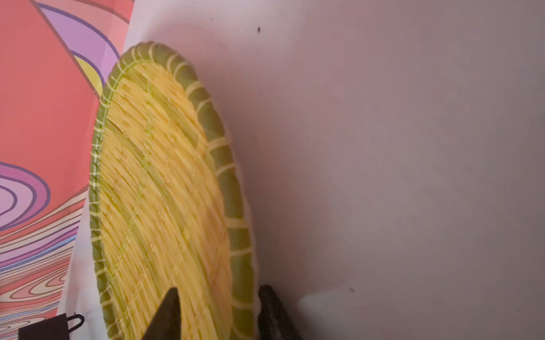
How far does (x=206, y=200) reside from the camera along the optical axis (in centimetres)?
10.3

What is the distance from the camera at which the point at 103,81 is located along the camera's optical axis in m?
0.234

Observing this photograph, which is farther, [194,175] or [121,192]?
[121,192]

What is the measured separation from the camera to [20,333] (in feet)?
0.862

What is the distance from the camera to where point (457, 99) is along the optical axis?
64mm

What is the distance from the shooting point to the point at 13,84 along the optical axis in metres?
0.189

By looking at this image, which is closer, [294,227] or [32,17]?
[294,227]

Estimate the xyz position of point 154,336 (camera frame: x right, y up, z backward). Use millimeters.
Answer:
(-31, -41, -67)

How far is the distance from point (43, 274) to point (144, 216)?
1.584 ft

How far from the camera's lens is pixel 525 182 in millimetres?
60

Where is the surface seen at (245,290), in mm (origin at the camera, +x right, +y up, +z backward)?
(-8, -31, -75)

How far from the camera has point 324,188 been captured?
3.33 inches

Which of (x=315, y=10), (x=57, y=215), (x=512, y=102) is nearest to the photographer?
(x=512, y=102)

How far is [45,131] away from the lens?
0.238m

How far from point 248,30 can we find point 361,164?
0.208 feet

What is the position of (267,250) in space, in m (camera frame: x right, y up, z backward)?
(-0.003, -0.027, -0.101)

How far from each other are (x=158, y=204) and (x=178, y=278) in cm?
3.9

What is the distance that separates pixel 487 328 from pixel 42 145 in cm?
35.2

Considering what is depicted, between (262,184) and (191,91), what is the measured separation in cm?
4.1

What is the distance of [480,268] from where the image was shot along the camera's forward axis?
0.212ft

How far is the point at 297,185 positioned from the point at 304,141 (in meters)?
0.014

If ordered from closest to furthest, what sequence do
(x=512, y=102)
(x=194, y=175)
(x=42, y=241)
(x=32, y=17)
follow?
(x=512, y=102)
(x=194, y=175)
(x=32, y=17)
(x=42, y=241)

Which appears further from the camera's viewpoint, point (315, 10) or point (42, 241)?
point (42, 241)
